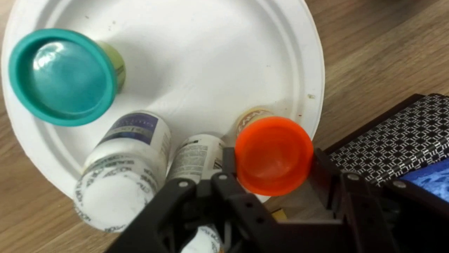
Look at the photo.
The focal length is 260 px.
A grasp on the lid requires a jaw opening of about 4.8cm.
